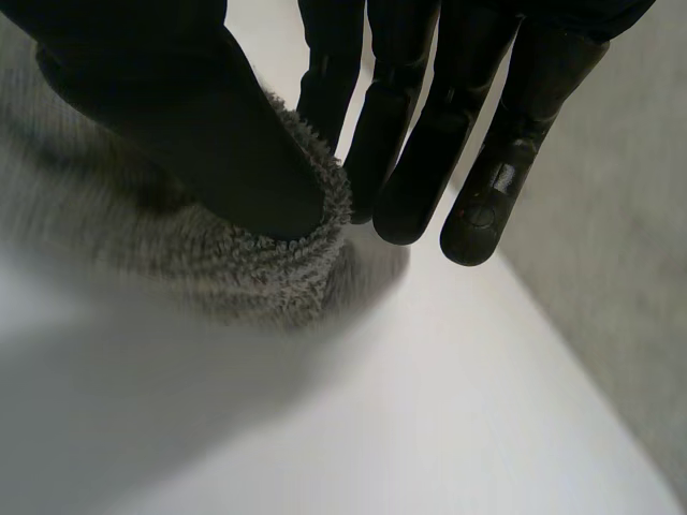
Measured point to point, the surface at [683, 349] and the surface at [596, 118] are 0.300 m apart.
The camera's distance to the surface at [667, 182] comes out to 0.496 m.
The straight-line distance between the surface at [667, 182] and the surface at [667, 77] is 0.121 m.
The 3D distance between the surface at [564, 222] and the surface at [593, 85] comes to 0.175 m.
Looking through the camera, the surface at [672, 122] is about 0.489 m away.
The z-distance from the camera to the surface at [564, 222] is 0.559 m.
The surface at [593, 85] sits 0.527 m from the camera.
